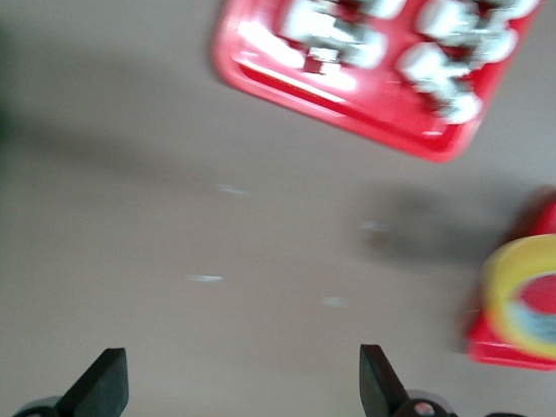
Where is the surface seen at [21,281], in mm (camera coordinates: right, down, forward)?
(-302, 86, 456)

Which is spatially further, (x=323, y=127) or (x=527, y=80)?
(x=527, y=80)

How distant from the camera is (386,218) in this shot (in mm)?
561

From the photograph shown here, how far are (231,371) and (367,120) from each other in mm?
416

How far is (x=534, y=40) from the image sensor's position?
512mm

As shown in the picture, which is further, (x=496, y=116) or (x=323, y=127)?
(x=496, y=116)

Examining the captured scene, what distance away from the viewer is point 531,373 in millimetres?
818

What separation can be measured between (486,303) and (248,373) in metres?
0.43

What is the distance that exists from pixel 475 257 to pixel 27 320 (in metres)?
0.65

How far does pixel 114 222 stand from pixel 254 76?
233 millimetres

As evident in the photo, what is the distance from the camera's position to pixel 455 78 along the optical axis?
0.46 metres

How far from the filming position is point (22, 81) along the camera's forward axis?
1.233ft

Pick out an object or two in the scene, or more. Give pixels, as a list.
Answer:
- tape (542, 297)

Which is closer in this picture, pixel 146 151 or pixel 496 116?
pixel 146 151

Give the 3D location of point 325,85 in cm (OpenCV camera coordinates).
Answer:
(5.5, -14.2, 45.7)

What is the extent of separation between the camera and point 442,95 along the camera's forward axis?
0.46m

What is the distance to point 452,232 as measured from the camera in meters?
0.60

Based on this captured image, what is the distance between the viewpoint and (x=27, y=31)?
0.36 m
